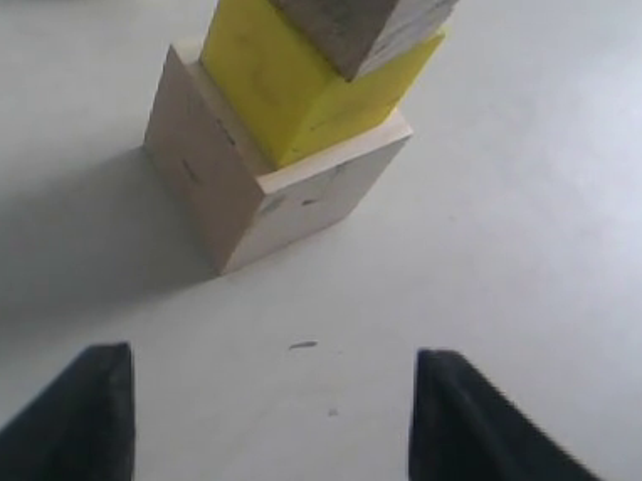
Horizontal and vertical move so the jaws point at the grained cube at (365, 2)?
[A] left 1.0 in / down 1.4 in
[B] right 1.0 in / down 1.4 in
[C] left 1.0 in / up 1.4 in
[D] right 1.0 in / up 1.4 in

[D] right 1.0 in / up 1.4 in

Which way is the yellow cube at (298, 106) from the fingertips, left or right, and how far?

right 0.3 in

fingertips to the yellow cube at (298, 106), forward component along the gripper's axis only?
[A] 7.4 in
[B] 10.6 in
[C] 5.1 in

[A] 7.4 in

